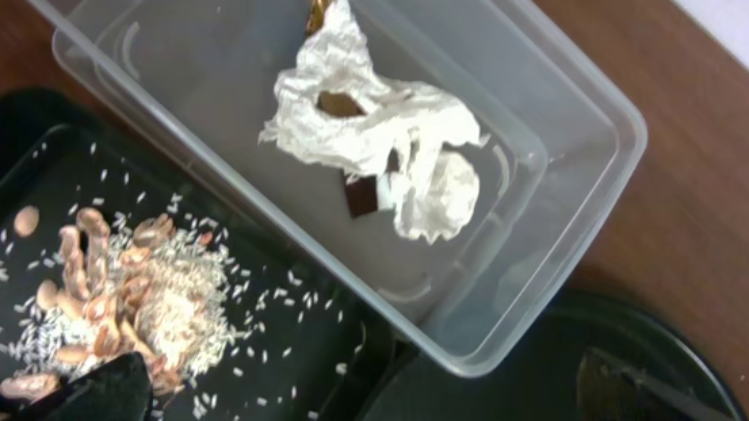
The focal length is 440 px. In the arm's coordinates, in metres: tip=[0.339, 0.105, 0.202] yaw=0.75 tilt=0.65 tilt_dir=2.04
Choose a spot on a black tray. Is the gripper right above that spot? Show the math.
Black tray: at (18, 164)
Where the gripper would land: (299, 317)
Gap right in the picture ≈ -0.179 m
Gap up in the picture ≈ 0.093 m
Picture right, in the arm's axes = (cos(yaw), sin(yaw)) = (cos(0.75), sin(0.75)) = (0.732, 0.682)
Picture up, in the arm's axes = (-sin(yaw), cos(yaw)) = (-0.682, 0.732)
Move = gap right · picture right + gap up · picture up = -0.179 · (0.732, 0.682) + 0.093 · (-0.682, 0.732) = (-0.194, -0.054) m
New position = tip + move = (0.339, 0.105) + (-0.194, -0.054) = (0.145, 0.051) m
Distance to move = √((-0.194)² + (-0.054)²) = 0.201 m
Lined up (within 0.02 m)? 0.201 ≥ 0.02, so no
